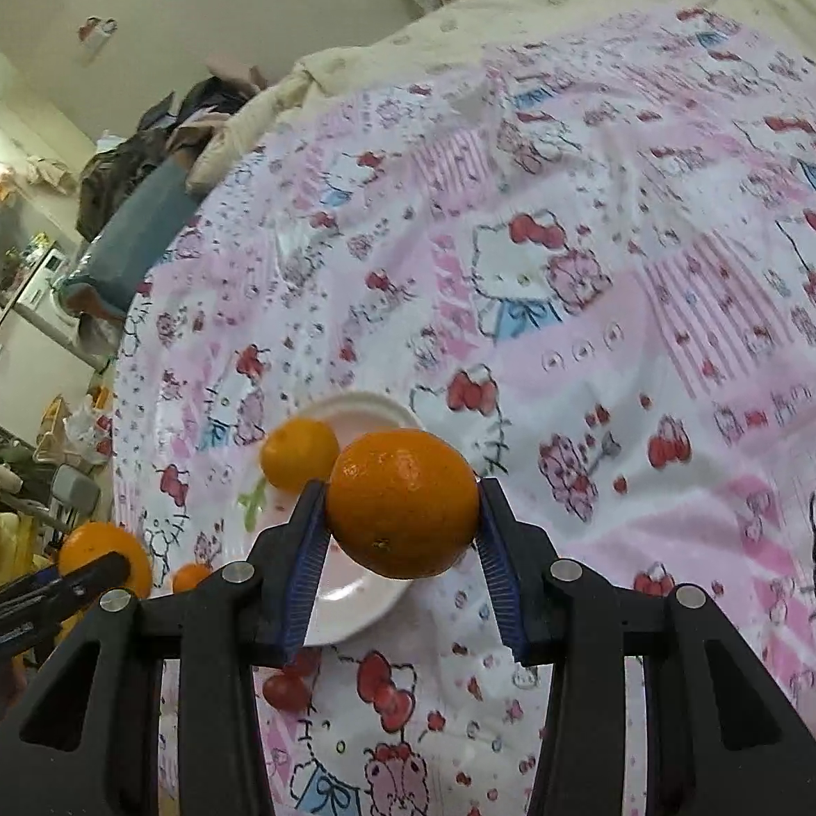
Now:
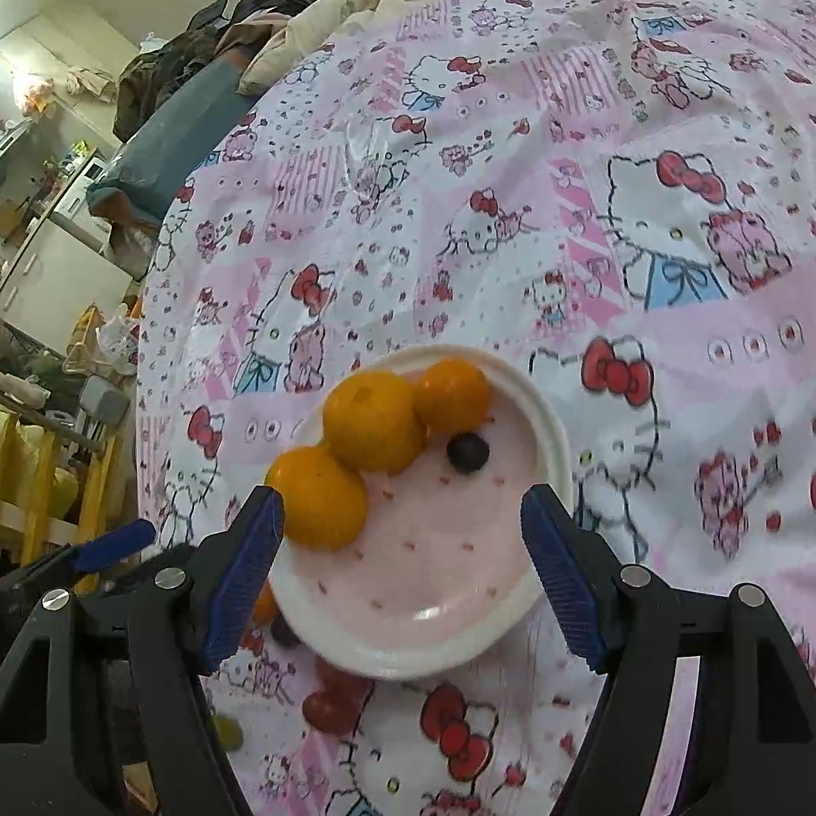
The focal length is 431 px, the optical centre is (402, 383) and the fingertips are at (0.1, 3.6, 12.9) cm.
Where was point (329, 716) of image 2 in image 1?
[282, 694]
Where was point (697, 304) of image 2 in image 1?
[536, 330]
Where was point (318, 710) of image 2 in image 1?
[274, 690]
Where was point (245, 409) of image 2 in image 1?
[205, 462]
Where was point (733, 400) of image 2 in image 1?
[564, 395]
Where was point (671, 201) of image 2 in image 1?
[519, 254]
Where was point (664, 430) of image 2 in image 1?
[507, 427]
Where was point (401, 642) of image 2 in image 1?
[334, 616]
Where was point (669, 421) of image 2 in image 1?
[510, 420]
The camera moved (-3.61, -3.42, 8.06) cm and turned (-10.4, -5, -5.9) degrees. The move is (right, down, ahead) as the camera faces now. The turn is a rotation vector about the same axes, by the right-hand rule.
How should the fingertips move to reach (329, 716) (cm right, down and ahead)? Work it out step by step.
Match in image 1: (282, 694)
Lens distortion: too large to triangulate
Estimated depth: about 19.0 cm
Right of the camera: about -4.2 cm
Down from the camera: about 19.1 cm
From the fingertips = (right, down, depth) - fingertips = (-4.2, 19.1, 19.0) - (0.1, 3.6, 12.9) = (-4.3, 15.5, 6.1) cm
Between the fingers? no
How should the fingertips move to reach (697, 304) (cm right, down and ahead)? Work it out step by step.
Match in image 1: (536, 330)
Lens distortion: too large to triangulate
Estimated depth: about 19.2 cm
Right of the camera: about 16.2 cm
Down from the camera: about -4.4 cm
From the fingertips = (right, down, depth) - fingertips = (16.2, -4.4, 19.2) - (0.1, 3.6, 12.9) = (16.1, -8.0, 6.3) cm
Between the fingers? no
